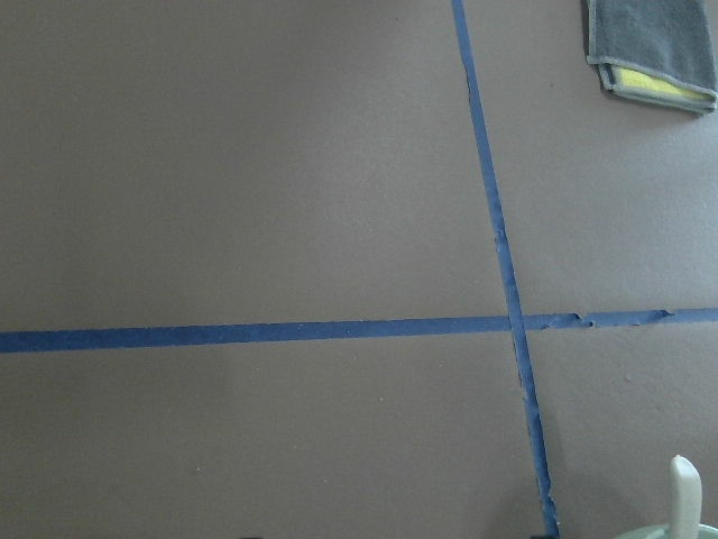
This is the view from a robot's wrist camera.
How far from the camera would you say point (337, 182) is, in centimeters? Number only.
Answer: 33.9
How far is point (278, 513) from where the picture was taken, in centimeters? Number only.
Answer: 27.1
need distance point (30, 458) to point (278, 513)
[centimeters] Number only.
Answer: 12.1
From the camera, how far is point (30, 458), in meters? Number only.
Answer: 0.242
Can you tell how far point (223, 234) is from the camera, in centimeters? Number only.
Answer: 30.4
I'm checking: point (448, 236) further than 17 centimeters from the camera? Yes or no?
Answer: Yes
